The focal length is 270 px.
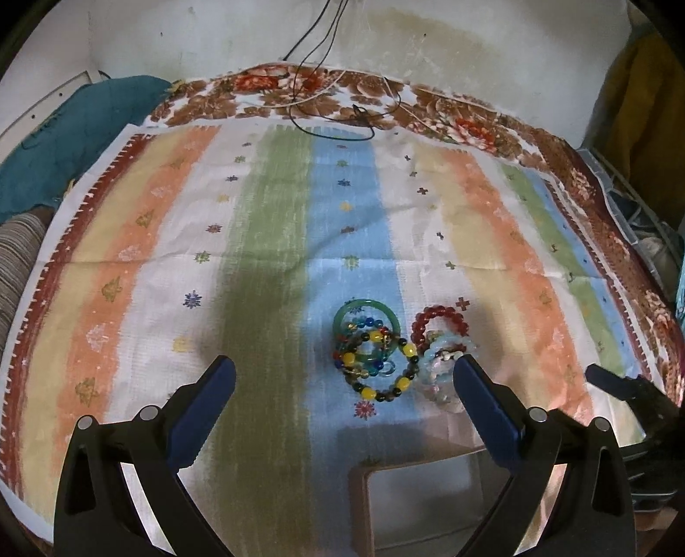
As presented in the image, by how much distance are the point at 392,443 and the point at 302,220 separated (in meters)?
0.302

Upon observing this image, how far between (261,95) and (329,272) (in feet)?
2.022

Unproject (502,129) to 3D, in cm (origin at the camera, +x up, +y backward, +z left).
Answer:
(52.3, -70.7, -55.6)

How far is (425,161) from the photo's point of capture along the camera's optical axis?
0.524 meters

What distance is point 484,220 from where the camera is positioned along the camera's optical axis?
1.449ft

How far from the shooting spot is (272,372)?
244mm

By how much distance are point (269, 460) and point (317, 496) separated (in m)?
0.054

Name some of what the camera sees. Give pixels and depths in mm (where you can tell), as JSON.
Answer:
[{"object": "multicolour bead bracelet", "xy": [375, 391]}, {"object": "open metal tin", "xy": [419, 507], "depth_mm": 178}, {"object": "green bangle", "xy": [363, 303]}, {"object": "floral bedspread", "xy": [467, 122], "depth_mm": 677}, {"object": "red bead bracelet", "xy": [436, 314]}, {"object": "striped bolster", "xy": [9, 262]}]

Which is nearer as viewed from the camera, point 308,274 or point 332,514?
point 332,514

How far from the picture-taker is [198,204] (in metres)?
0.359

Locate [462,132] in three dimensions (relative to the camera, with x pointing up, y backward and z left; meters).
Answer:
(0.441, -0.660, -0.358)

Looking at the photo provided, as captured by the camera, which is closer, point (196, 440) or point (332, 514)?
point (196, 440)

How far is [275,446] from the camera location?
20.0 centimetres

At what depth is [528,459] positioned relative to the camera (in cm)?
4.7

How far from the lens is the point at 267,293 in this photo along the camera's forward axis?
29.5cm

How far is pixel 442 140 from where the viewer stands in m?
0.621

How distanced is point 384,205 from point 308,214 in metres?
0.123

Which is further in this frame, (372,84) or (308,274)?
(372,84)
